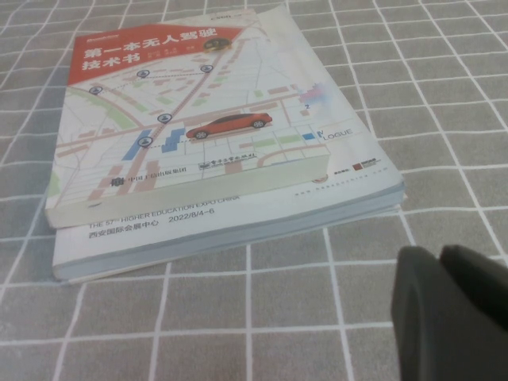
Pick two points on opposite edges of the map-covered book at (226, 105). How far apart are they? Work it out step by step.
True size ≈ 19.7 cm
Opposite edges: (58, 134), (320, 90)
Apparent size = sqrt((320 - 58)^2 + (134 - 90)^2) = 266 px
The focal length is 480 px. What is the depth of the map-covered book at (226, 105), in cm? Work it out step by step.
Distance from the camera = focal length * true size / apparent size = 480 * 19.7 / 266 = 35.5 cm
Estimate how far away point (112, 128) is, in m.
0.337
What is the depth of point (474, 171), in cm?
32.5
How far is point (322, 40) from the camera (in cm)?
48.4
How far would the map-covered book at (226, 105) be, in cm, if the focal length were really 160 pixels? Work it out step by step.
Distance from the camera = focal length * true size / apparent size = 160 * 19.7 / 266 = 11.8 cm
